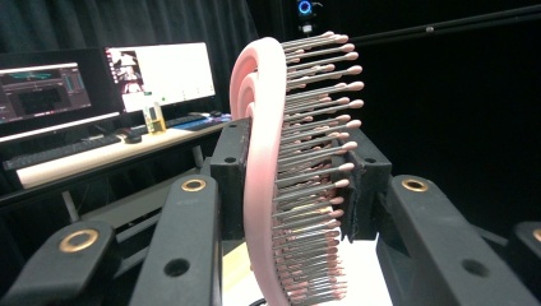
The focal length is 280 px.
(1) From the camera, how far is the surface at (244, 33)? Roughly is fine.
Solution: approx. 2.5 m
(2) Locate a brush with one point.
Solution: (268, 179)
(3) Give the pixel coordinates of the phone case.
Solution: no phone case visible
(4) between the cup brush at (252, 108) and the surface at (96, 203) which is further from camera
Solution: no cup brush in this image
